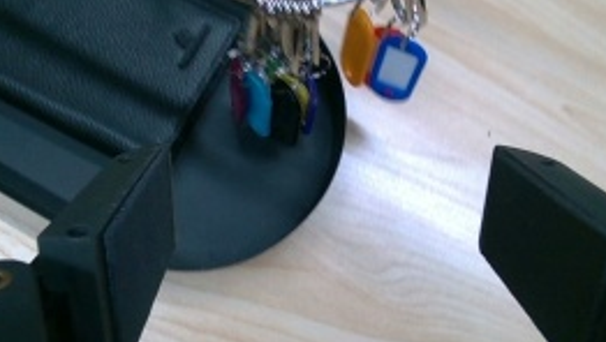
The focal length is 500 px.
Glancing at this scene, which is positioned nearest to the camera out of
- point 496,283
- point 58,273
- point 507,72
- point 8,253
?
point 58,273

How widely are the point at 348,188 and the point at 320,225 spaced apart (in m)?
0.025

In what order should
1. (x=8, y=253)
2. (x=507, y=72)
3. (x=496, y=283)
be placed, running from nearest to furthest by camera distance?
1. (x=8, y=253)
2. (x=496, y=283)
3. (x=507, y=72)

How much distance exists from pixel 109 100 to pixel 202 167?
0.190 feet

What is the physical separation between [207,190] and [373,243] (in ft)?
0.303

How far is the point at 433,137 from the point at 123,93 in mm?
171

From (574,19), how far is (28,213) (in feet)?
1.108

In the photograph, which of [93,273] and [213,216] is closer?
[93,273]

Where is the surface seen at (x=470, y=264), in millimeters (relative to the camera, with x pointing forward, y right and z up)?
(275, 90, -51)

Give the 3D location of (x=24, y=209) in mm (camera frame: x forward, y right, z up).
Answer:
(248, -140, -19)

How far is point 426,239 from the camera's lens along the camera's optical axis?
27.4 cm

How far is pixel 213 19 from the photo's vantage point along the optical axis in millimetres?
269

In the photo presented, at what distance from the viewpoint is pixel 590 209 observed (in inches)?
3.06

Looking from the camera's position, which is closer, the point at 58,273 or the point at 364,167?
the point at 58,273

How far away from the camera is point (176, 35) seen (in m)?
0.264

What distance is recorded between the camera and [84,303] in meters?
0.070

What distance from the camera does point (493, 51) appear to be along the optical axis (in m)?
0.305

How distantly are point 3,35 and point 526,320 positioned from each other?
0.318 metres

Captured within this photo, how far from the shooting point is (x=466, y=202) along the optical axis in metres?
0.282

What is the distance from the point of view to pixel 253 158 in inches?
10.53

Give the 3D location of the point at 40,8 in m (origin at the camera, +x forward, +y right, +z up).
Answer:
(0.266, -0.143, 0.089)

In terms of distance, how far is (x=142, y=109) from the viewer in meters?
0.253

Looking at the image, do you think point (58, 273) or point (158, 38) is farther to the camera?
point (158, 38)
